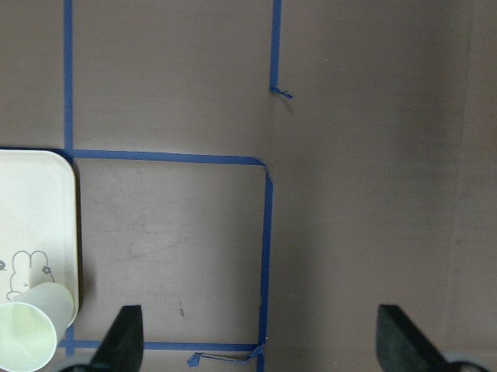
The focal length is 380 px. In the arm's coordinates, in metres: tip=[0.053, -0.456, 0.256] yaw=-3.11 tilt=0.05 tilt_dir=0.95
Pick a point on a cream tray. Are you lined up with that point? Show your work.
Cream tray: pixel (41, 190)
Going straight down, the gripper lands at: (253, 190)
Gap right in the image ≈ -0.236 m
Gap up in the image ≈ 0.003 m
Image right, in the arm's axes = (cos(yaw), sin(yaw)) = (cos(-3.11), sin(-3.11)) = (-1.000, -0.032)
Image up, in the arm's axes = (-sin(yaw), cos(yaw)) = (0.032, -1.000)
Move = gap right · image right + gap up · image up = -0.236 · (-1.000, -0.032) + 0.003 · (0.032, -1.000) = (0.236, 0.005) m
Target = tip + move = (0.053, -0.456) + (0.236, 0.005) = (0.289, -0.451) m
Length of the move = √(0.236² + 0.005²) = 0.236 m
Lined up (within 0.02 m)? 0.236 ≥ 0.02, so no
